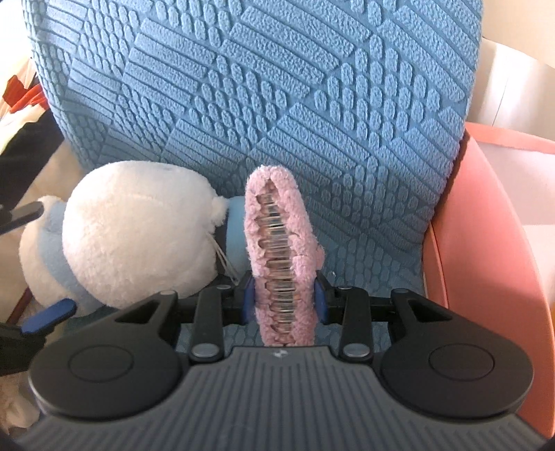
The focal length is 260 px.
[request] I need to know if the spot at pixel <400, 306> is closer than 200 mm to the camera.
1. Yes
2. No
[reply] 1. Yes
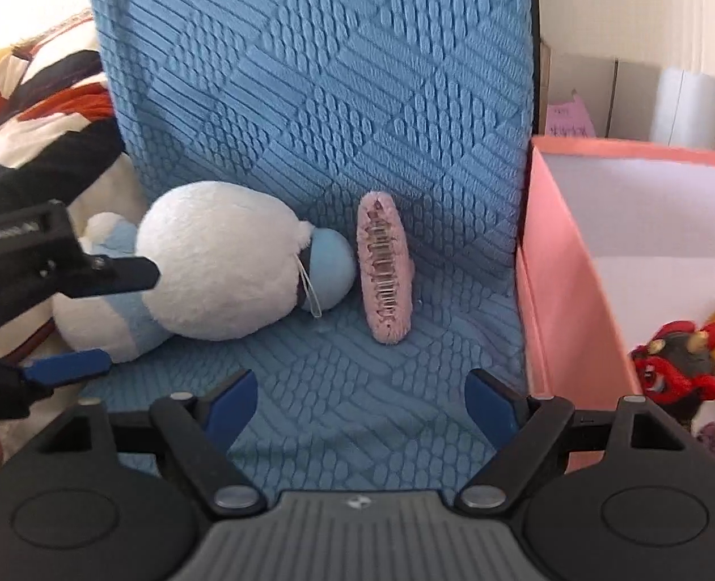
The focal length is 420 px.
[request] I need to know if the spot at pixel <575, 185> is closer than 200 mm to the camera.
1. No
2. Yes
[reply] 1. No
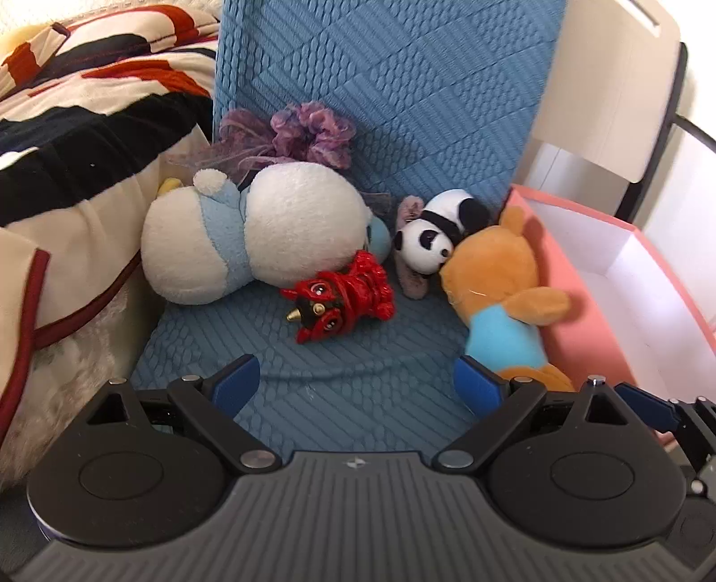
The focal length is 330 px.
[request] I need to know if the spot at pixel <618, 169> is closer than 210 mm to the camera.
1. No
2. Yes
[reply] 1. No
